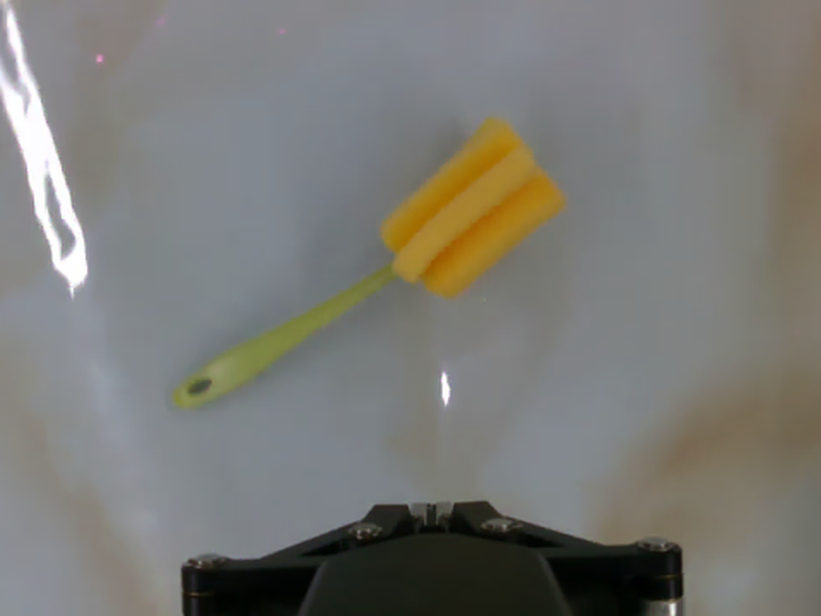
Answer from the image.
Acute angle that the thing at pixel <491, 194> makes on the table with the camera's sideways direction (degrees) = 40 degrees
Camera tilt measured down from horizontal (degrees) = 81 degrees
